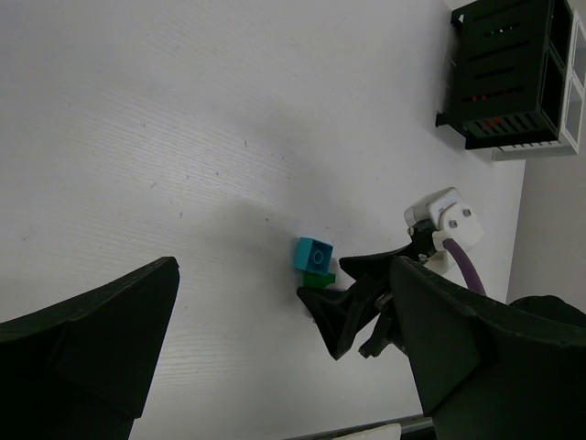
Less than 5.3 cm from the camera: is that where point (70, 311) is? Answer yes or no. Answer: no
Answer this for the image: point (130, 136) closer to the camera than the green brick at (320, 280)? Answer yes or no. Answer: yes
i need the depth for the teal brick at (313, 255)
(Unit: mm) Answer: 356 mm
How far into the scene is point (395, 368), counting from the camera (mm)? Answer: 494 mm
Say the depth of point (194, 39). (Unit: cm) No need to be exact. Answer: 29 cm
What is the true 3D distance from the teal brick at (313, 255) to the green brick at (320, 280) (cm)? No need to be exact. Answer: 3 cm
